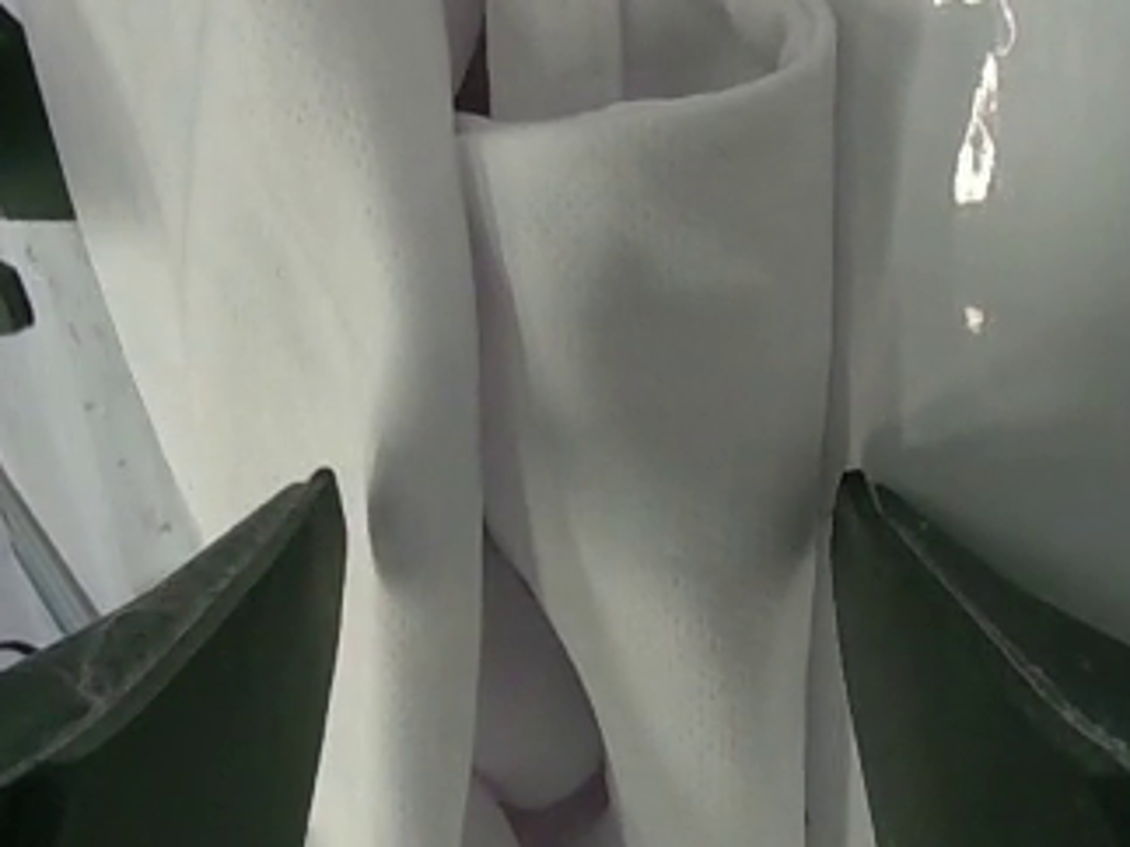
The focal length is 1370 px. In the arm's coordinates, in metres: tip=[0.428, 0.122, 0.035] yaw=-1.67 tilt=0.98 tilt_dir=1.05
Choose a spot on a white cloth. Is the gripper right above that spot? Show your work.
White cloth: at (544, 320)
Spot straight below the gripper: (585, 516)
Error right in the image: about -0.003 m
Error up in the image: about 0.024 m
Image right, in the arm's axes = (cos(yaw), sin(yaw)) = (cos(-1.67), sin(-1.67)) = (-0.099, -0.995)
Image up, in the arm's axes = (-sin(yaw), cos(yaw)) = (0.995, -0.099)
Move = error right * image right + error up * image up = -0.003 * (-0.099, -0.995) + 0.024 * (0.995, -0.099) = (0.024, 0.001) m
New position = tip + move = (0.428, 0.122) + (0.024, 0.001) = (0.452, 0.123) m
Length of the move = sqrt(0.024^2 + 0.001^2) = 0.024 m
Lined up (within 0.02 m)? 0.024 >= 0.02, so no
